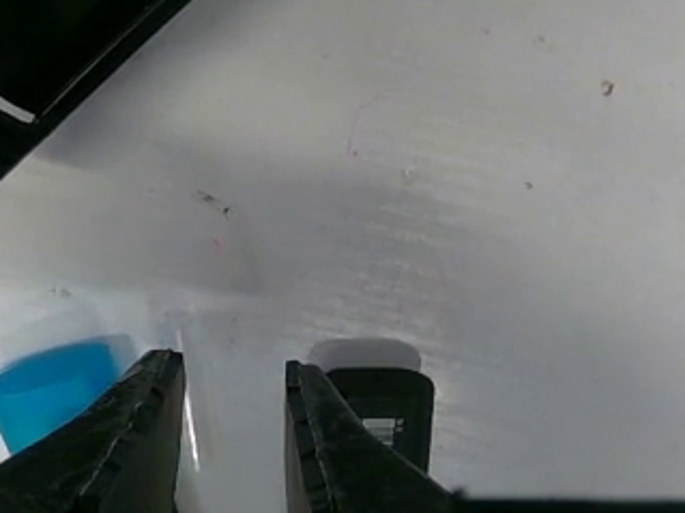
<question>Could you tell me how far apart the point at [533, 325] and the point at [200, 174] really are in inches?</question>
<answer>3.0</answer>
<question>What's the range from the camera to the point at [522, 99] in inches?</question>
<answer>6.4</answer>
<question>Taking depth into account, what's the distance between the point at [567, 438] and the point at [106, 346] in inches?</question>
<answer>4.1</answer>
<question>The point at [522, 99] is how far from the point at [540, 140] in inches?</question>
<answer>0.4</answer>
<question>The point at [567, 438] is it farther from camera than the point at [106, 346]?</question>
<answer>Yes.</answer>
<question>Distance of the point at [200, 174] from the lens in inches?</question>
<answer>6.2</answer>
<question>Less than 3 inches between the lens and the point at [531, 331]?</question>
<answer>No.</answer>
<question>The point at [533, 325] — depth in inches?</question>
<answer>7.1</answer>
